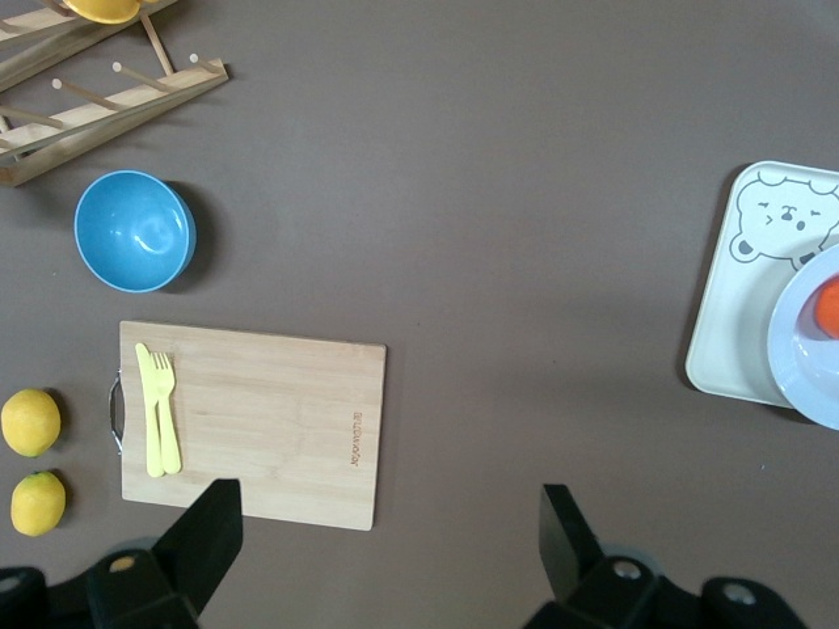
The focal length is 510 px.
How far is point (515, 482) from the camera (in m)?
0.632
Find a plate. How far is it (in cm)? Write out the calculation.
Location: (802, 353)
Edges: (802, 267), (802, 413)
Size in pixels = 413 - 267 = 146 px
Physical size: about 16.8 cm
Depth = focal length * physical size / size in pixels = 510 * 16.8 / 146 = 58.7 cm
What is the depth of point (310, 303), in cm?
61.5
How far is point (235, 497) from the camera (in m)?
0.147
